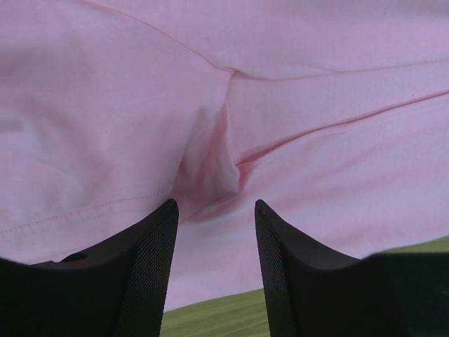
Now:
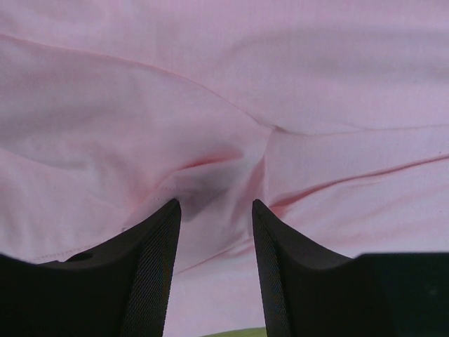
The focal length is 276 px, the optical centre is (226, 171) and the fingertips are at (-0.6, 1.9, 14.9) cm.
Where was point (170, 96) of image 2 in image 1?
[109, 37]
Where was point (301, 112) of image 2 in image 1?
[261, 52]
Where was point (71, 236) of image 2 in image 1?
[20, 210]
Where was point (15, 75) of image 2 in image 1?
out of view
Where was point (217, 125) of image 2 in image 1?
[166, 70]
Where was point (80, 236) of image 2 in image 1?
[30, 210]
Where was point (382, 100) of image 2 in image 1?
[350, 37]
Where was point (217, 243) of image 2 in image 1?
[183, 206]
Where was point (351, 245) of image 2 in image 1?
[327, 200]
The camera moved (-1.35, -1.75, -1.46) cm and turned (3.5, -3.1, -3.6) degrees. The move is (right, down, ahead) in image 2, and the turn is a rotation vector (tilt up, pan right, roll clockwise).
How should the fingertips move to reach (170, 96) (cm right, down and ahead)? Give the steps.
Same point in image 1: (109, 37)
Lens distortion: small
Without the rotation = (109, 37) rotated by (-3.5, 3.1, 3.6) degrees = (137, 53)
Parallax in y = 53 - 96 = -43 px
Pixels from centre = 53 - 171 = -118 px
Depth = (focal length · move down - pixels from centre · move ahead) / parallax = (276 · (-1.75) - (-118) · (-1.46)) / (-43) = (-483 - 172.28) / (-43) = -655.28 / (-43) = 15.2 cm
Right of the camera = (x - centre x) · depth / focal length = (170 - 226) · 15.2 / 276 = -3.1 cm
Down from the camera = (y - centre y) · depth / focal length = (96 - 171) · 15.2 / 276 = -4.1 cm
Offset = (right, down, depth) - fingertips = (-3.1, -4.1, 15.2) - (-0.6, 1.9, 14.9) = (-2.5, -6.0, 0.3) cm
Between the fingers? no
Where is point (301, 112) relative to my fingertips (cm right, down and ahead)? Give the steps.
Same point in image 1: (261, 52)
Lens distortion: small
Without the rotation = (261, 52) rotated by (-3.5, 3.1, 3.6) degrees = (282, 73)
Parallax in y = 73 - 112 = -39 px
Pixels from centre = 73 - 171 = -98 px
Depth = (focal length · move down - pixels from centre · move ahead) / parallax = (276 · (-1.75) - (-98) · (-1.46)) / (-39) = (-483 - 143.08) / (-39) = -626.08 / (-39) = 16.1 cm
Right of the camera = (x - centre x) · depth / focal length = (301 - 226) · 16.1 / 276 = 4.4 cm
Down from the camera = (y - centre y) · depth / focal length = (112 - 171) · 16.1 / 276 = -3.4 cm
Offset = (right, down, depth) - fingertips = (4.4, -3.4, 16.1) - (-0.6, 1.9, 14.9) = (5.0, -5.3, 1.2) cm
Between the fingers? no
